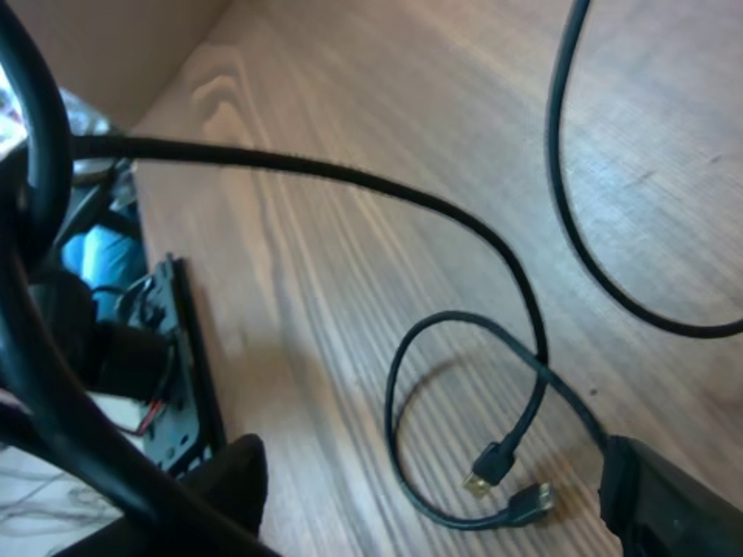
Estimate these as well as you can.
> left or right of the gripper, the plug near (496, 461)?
right
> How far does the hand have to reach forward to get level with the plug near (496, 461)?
It's 13 centimeters.
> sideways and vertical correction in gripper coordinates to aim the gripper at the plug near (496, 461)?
It's 3 centimeters right and 13 centimeters down.
